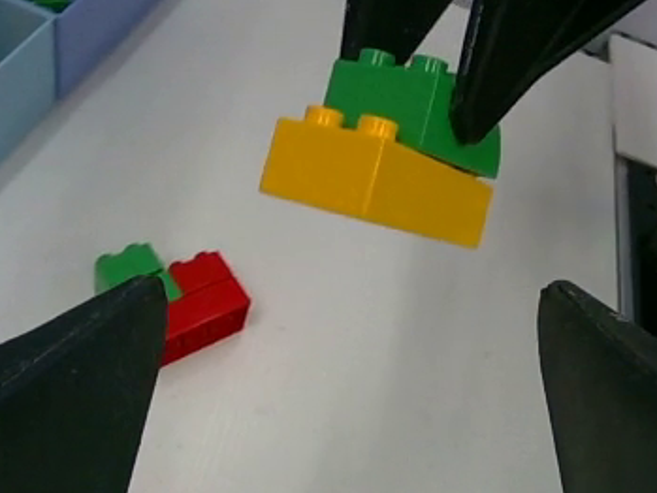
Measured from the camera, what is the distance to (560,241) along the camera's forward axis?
0.535 metres

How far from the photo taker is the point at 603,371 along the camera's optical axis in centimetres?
10.4

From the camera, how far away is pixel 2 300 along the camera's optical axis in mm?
409

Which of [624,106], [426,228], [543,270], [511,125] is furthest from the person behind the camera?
[624,106]

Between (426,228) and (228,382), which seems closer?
(426,228)

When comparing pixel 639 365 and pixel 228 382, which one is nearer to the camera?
pixel 639 365

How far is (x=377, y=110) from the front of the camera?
177 mm

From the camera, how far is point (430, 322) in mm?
466

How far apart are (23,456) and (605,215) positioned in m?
0.535

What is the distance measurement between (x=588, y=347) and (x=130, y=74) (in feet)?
1.567

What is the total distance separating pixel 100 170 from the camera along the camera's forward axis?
1.561 feet

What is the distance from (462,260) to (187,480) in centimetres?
23.2

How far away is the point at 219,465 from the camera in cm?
38.4

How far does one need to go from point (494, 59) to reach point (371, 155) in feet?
0.133

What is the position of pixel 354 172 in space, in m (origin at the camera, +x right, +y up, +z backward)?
(0.006, 0.016, -0.160)

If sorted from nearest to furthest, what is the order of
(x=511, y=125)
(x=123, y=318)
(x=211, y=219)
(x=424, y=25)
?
1. (x=123, y=318)
2. (x=424, y=25)
3. (x=211, y=219)
4. (x=511, y=125)

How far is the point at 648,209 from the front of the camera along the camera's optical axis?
566mm

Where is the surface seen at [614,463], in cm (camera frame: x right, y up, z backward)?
(3.9, -3.0, -9.9)

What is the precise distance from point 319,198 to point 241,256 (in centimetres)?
30.1

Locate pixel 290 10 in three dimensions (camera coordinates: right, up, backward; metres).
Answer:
(-0.032, 0.201, -0.620)

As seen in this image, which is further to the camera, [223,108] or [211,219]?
[223,108]

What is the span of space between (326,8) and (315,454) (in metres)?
0.396

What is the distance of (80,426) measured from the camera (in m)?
0.112
